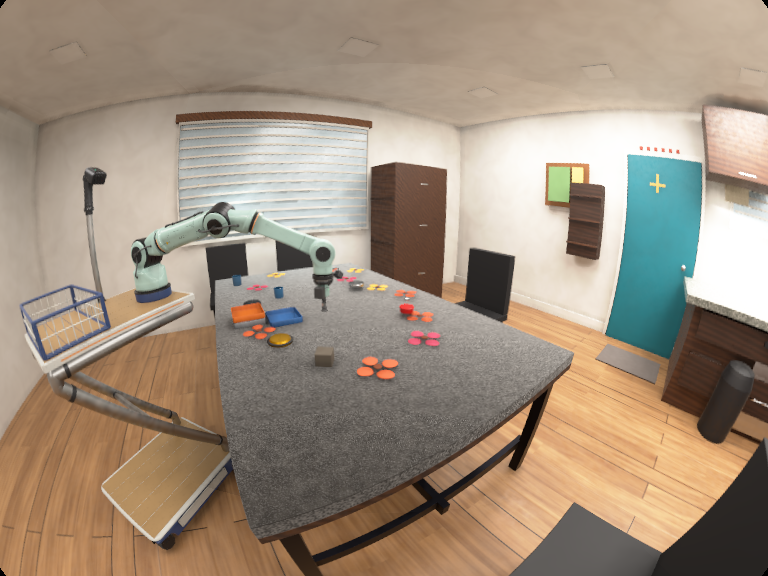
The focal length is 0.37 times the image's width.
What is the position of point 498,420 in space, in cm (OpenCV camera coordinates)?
(33.2, 38.4, 72.4)

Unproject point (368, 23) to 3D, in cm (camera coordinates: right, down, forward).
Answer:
(-11.2, -191.0, 144.3)

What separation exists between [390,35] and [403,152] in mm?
2158

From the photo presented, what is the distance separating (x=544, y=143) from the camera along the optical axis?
3.04 metres

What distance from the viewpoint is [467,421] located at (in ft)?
2.27

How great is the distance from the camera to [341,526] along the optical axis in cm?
94.6

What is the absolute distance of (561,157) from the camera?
2.89 meters

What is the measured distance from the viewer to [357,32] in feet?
5.13

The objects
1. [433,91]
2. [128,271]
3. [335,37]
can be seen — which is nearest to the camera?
[335,37]

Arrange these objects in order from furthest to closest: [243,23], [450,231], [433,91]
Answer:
[450,231], [433,91], [243,23]

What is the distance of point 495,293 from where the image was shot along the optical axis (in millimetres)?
2152

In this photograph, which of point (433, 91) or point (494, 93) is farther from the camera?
point (433, 91)

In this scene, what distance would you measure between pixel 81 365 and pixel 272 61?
2679mm

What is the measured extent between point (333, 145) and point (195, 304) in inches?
98.19

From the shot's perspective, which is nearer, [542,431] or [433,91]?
[542,431]

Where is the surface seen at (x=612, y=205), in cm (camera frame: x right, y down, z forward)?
(263.3, -95.1, 246.9)

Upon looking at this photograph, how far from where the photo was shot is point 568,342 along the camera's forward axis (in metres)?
2.60

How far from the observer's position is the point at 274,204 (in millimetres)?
3005

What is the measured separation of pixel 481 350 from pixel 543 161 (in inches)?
129.82

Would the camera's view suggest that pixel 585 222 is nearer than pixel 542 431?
No

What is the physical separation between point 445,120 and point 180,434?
4.78 metres

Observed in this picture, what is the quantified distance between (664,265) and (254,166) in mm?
4585

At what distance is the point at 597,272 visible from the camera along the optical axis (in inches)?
109.57
